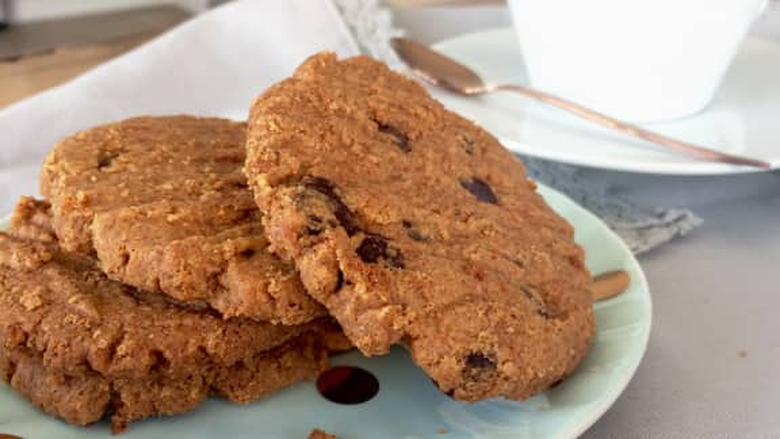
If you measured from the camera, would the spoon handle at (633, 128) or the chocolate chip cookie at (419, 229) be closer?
the chocolate chip cookie

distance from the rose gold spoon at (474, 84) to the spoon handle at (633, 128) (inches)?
2.3in

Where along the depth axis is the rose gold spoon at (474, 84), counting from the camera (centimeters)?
40.2cm

